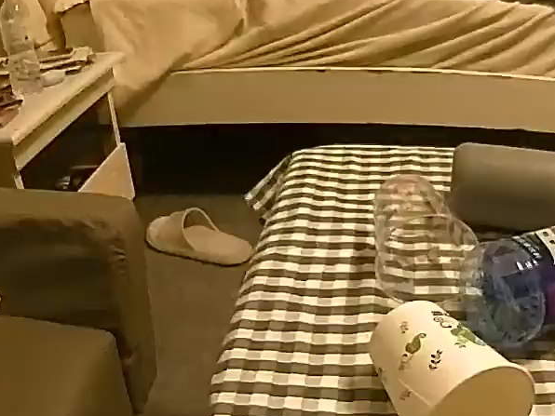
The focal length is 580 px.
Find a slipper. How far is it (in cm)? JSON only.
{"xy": [184, 233], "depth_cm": 133.9}
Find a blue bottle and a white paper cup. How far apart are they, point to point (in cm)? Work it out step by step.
Blue bottle: at (541, 279), depth: about 33.1 cm
White paper cup: at (464, 401), depth: about 26.6 cm
Gap across the image: about 8.5 cm
Depth gap = 33.1 - 26.6 = 6.5 cm
Distance = sqrt(gap across the image^2 + depth gap^2) = sqrt(8.5^2 + 6.5^2) = 10.7 cm
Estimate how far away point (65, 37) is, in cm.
128.2
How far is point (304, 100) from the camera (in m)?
1.305
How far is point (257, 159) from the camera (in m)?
1.671
